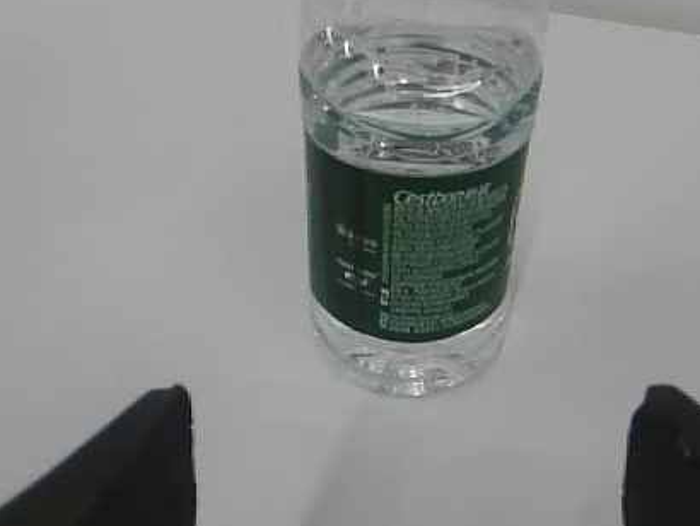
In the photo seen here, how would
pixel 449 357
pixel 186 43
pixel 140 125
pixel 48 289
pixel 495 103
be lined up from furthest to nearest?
pixel 186 43
pixel 140 125
pixel 48 289
pixel 449 357
pixel 495 103

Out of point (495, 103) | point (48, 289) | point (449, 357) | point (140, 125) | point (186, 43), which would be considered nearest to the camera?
point (495, 103)

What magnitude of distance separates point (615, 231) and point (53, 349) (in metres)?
0.195

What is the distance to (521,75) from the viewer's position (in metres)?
0.192

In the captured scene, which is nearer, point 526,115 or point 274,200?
point 526,115

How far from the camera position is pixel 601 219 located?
31.0cm

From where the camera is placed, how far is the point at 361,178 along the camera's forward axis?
197mm

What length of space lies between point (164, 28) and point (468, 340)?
275 mm

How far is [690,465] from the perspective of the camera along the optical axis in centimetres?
9.5

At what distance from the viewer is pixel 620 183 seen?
327mm

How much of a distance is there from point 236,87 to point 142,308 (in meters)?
0.147

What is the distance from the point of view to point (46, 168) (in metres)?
0.336

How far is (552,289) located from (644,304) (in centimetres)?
3.1

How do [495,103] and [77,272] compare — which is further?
[77,272]

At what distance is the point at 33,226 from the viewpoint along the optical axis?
1.009ft

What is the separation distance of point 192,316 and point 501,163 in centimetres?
12.0

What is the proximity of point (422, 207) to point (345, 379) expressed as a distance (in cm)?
7.3

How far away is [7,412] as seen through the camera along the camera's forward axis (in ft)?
0.795

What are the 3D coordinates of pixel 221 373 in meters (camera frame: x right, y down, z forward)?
(-0.038, 0.033, 0.253)

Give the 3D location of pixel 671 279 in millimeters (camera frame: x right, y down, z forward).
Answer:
(111, 6, 283)

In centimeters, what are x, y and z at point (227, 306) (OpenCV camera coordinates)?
(-3.9, 1.4, 27.5)

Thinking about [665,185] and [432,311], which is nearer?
[432,311]

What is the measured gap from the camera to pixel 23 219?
0.311 metres
